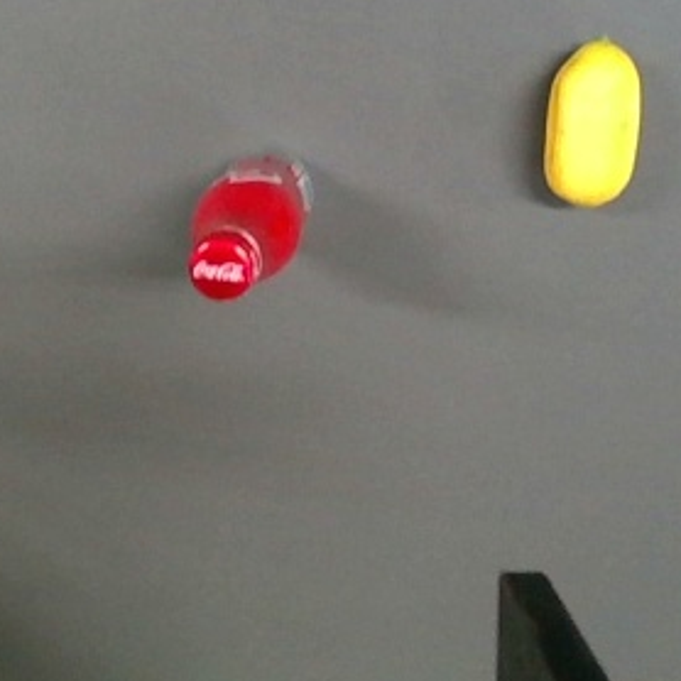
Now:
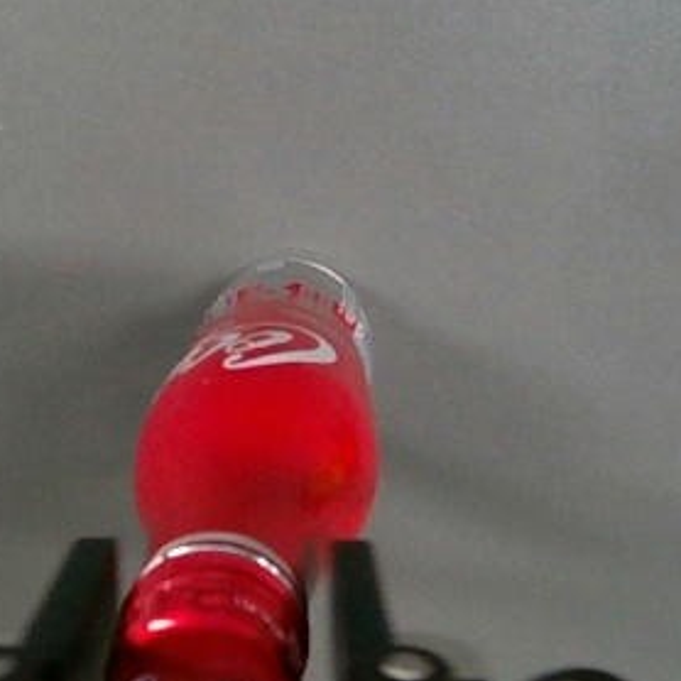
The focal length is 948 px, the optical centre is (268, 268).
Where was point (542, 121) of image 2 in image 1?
[402, 68]
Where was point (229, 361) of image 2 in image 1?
[232, 179]
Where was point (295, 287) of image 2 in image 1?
[267, 157]
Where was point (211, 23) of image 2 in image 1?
[221, 18]
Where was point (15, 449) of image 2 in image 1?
[116, 260]
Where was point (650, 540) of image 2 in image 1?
[472, 303]
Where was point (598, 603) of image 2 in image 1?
[445, 341]
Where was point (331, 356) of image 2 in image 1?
[279, 181]
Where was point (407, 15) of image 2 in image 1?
[327, 12]
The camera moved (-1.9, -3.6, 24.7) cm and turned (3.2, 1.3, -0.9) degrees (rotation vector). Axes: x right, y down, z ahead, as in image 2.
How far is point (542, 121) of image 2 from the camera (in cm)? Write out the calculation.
Match in image 1: (402, 68)
Lens distortion: small
Corrected for the turn = (402, 68) rotated by (-3.2, -1.3, 0.9) degrees = (382, 125)
Shift in x = 382 - 542 = -160 px
Pixels from centre = 382 - 268 = 114 px
Depth = (focal length * move right - pixels from centre * move ahead) / shift = (948 * (-1.9) - 114 * 24.7) / (-160) = (-1801.2 - 2815.8) / (-160) = -4617 / (-160) = 28.9 cm
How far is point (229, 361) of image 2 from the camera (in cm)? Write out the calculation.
Match in image 1: (232, 179)
Lens distortion: small
Corrected for the turn = (232, 179) rotated by (-3.2, -1.3, 0.9) degrees = (212, 231)
Shift in y = 231 - 361 = -130 px
Pixels from centre = 231 - 268 = -37 px
Depth = (focal length * move down - pixels from centre * move ahead) / shift = (948 * (-3.6) - (-37) * 24.7) / (-130) = (-3412.8 - (-913.9)) / (-130) = -2498.9 / (-130) = 19.2 cm
